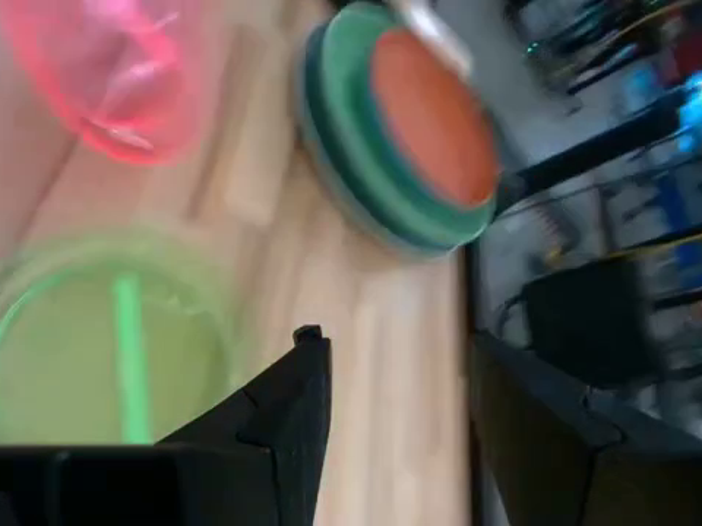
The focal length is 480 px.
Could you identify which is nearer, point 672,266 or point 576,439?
point 576,439

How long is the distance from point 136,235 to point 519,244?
275.3 centimetres

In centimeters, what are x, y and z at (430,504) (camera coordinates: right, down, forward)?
(6.6, 19.9, 38.6)

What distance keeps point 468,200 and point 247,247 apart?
239mm

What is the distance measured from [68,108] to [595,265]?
97.34 inches

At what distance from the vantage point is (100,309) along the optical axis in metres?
0.253

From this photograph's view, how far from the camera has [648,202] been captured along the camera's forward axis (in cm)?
402.4

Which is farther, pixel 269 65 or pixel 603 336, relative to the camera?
pixel 603 336

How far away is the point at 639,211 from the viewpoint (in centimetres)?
405.1

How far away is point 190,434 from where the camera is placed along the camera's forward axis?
0.200 feet

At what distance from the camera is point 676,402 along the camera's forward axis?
234.2 centimetres

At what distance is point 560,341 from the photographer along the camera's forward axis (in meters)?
2.334

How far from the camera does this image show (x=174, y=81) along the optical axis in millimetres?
333

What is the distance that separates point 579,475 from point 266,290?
28.4 centimetres

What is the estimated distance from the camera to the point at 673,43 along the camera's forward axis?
384.2 cm

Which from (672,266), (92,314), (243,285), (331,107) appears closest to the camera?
(92,314)

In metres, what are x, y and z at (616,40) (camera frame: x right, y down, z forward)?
(2.312, -1.942, 4.062)

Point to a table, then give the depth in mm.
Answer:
(394,383), 399 mm
